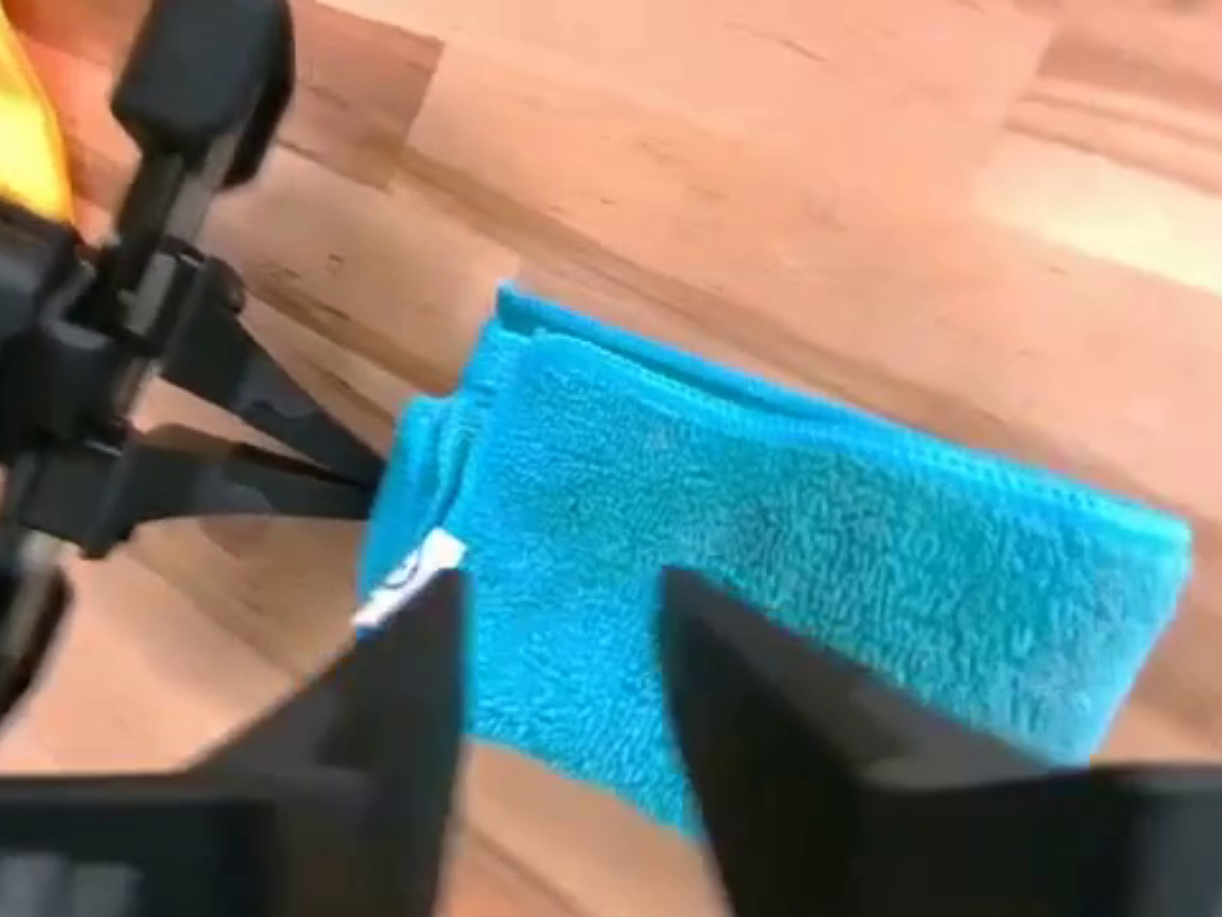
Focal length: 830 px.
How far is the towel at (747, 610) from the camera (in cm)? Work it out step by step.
True span ≈ 15.2 cm
Edge pixels: (384, 486), (1104, 733)
Span in pixels = √((1104 - 384)² + (733 - 486)²) = 761 px
Depth = focal length · true span / span in pixels = 830 · 15.2 / 761 = 16.6 cm
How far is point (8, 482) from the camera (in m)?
0.17
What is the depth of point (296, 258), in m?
0.25
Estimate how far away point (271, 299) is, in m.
0.25
